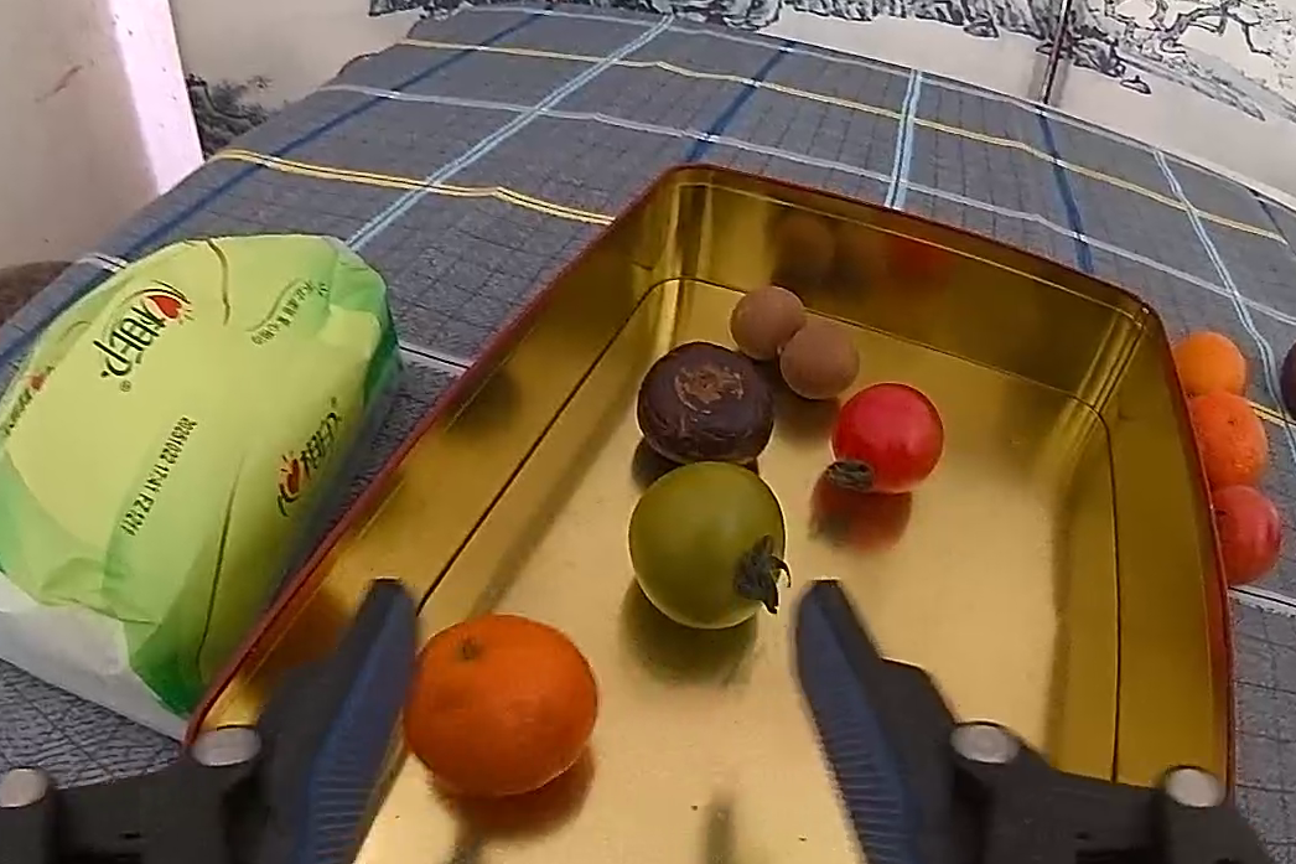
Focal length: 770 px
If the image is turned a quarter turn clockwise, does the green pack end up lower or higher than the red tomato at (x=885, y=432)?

Higher

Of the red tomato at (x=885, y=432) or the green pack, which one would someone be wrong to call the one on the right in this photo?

The green pack

